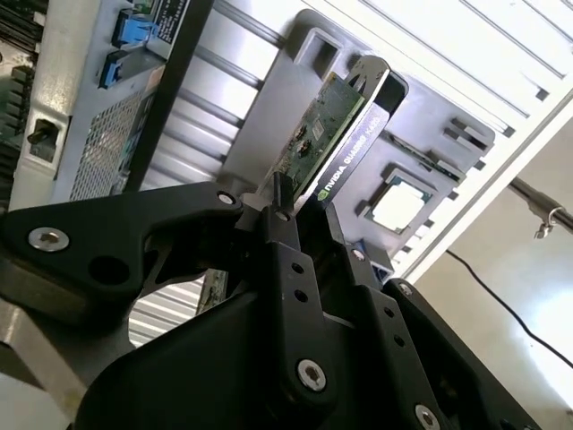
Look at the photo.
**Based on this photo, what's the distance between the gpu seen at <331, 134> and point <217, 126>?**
220 mm

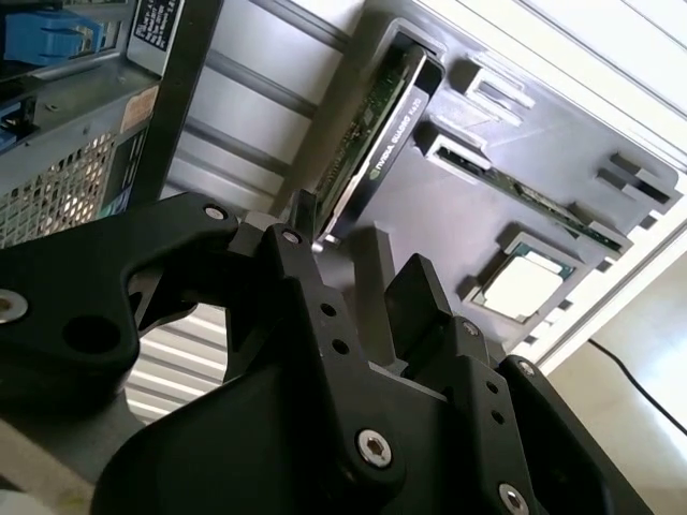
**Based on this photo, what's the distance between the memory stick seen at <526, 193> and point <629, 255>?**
116 mm

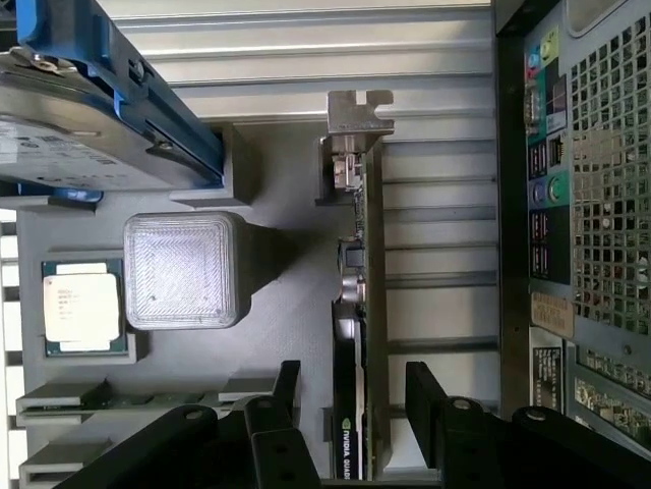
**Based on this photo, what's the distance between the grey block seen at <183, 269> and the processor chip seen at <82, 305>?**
162 mm

